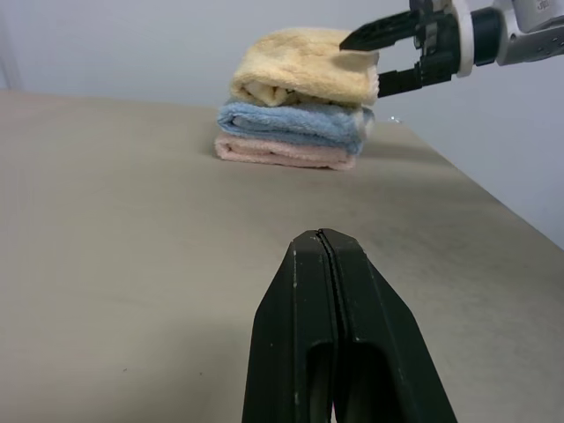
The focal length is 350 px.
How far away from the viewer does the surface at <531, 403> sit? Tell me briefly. Roughly 137 mm from the viewpoint.
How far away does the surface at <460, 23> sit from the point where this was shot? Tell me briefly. Around 300 mm.
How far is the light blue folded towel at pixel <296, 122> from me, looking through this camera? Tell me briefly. Around 329 mm.
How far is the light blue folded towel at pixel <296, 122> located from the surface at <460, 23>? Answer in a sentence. That's roughly 167 mm.
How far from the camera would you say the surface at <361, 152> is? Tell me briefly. Around 422 mm.
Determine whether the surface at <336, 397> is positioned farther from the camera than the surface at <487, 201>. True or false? False.
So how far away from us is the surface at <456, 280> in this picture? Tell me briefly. Somewhere near 207 mm.
